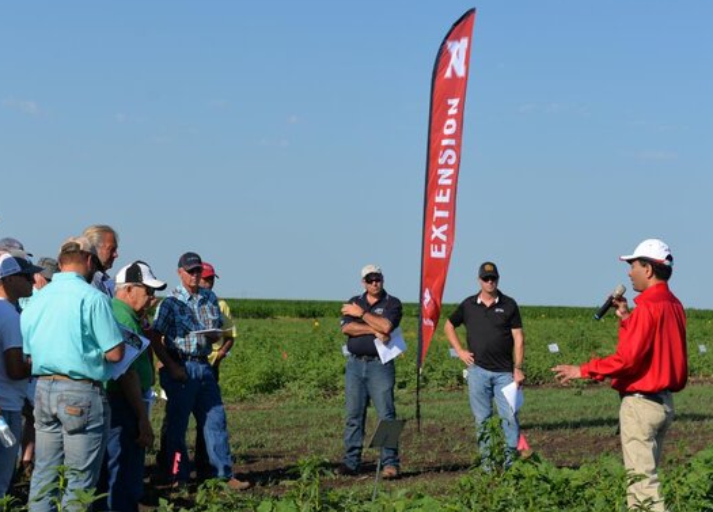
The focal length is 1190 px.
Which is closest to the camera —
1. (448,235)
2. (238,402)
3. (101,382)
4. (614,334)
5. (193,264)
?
(101,382)

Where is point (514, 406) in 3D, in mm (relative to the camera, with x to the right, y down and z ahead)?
(1445, 1384, 11021)

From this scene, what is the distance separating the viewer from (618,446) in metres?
14.2

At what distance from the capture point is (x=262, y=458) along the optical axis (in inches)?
506

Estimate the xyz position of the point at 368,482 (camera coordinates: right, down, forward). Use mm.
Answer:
(112, 2104, 11101)

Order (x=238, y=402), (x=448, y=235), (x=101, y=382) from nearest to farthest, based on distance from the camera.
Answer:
(x=101, y=382) < (x=448, y=235) < (x=238, y=402)

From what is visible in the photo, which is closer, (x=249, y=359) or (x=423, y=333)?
(x=423, y=333)

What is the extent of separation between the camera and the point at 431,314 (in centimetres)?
1483

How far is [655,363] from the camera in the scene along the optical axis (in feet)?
26.4

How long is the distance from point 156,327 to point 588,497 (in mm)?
4300

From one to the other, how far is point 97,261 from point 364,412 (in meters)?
4.72

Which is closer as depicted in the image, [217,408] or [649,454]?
[649,454]

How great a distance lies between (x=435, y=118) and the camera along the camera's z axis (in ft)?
49.2

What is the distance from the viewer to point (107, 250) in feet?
27.1

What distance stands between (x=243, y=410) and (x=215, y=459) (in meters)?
8.55

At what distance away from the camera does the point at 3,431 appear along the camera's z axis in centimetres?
706

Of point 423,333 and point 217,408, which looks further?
point 423,333

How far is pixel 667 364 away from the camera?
26.4 feet

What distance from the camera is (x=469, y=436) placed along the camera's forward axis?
1491cm

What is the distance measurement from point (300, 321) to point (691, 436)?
4477 centimetres

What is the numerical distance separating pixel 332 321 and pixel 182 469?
4529 cm

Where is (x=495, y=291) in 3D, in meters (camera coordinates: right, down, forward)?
(1.33, 0.34, 11.55)

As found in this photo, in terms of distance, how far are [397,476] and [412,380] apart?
12108 millimetres
